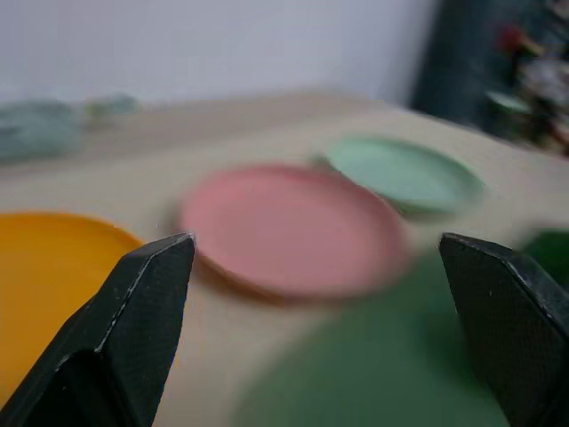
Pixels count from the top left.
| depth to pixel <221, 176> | 0.35 m |
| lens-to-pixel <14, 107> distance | 0.45 m |
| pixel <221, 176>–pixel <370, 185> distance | 0.18 m |
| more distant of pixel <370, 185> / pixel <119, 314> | Pixel <370, 185> |
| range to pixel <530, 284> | 0.07 m |
